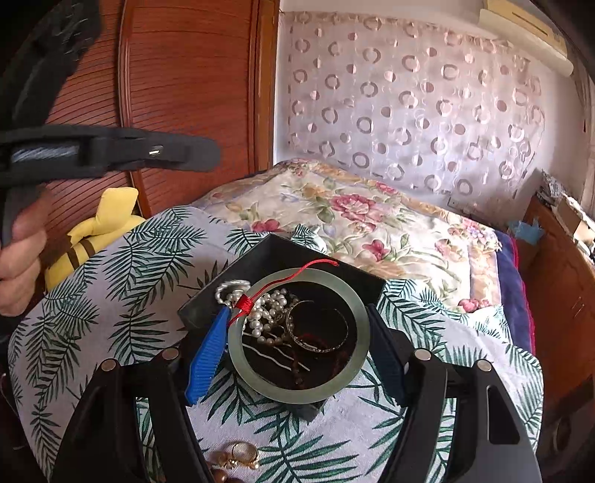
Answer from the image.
Q: Which object, the silver hairpin seen at [273, 357] or the spot at pixel [355, 418], has more distance to the camera?
A: The silver hairpin seen at [273, 357].
Q: Which is closer to where the photo was taken from, the palm-leaf cloth seen at [122, 297] or the yellow plush toy seen at [100, 219]?
A: The palm-leaf cloth.
Q: Say which is more distant from the camera: the black box seen at [283, 256] or the spot at pixel [375, 173].
A: The spot at pixel [375, 173].
Q: how much farther is the spot at pixel [304, 155] compared to the spot at pixel [143, 308]
A: 187.2 centimetres.
Q: Of the spot at pixel [148, 223] and the spot at pixel [237, 123], which sits deeper in the scene?
A: The spot at pixel [237, 123].
